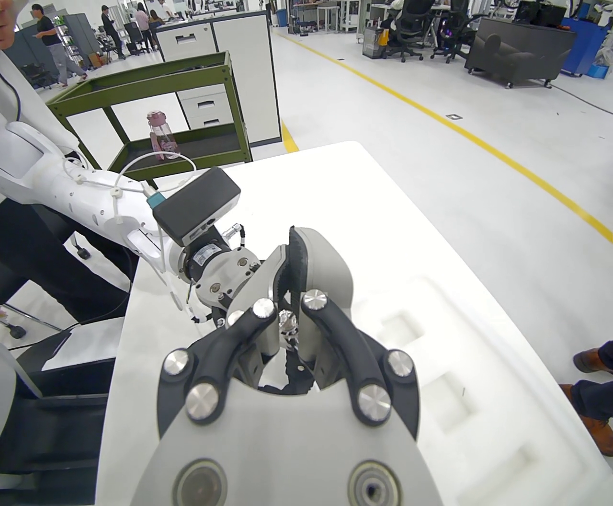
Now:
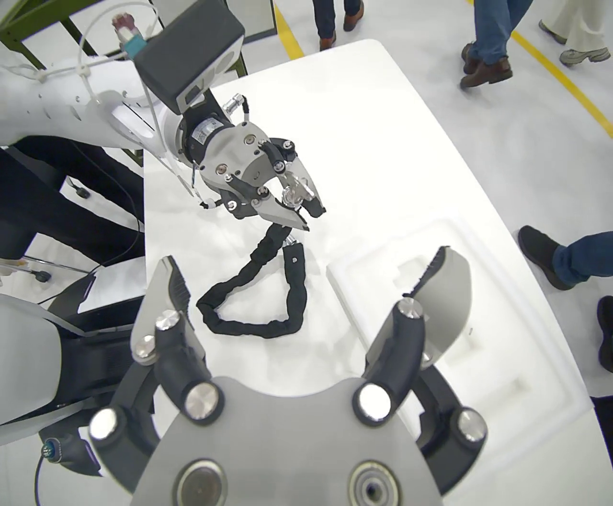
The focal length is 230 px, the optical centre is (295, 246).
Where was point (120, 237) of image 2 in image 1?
[109, 297]
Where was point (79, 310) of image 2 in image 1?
[44, 368]
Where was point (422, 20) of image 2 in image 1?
[400, 134]
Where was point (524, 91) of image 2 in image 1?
[493, 185]
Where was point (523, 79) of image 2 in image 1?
[491, 175]
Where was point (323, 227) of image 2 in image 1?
hidden
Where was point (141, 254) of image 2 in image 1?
[123, 317]
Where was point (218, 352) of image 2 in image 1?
hidden
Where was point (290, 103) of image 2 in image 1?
[287, 182]
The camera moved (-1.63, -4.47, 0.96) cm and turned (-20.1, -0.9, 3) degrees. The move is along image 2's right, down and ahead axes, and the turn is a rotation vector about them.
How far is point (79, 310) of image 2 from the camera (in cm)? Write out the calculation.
In image 1: (44, 368)
Lens distortion: too large to triangulate
Depth ≈ 66.3 cm
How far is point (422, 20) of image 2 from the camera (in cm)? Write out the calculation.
In image 1: (400, 134)
Lens distortion: too large to triangulate
Depth ≈ 141.8 cm
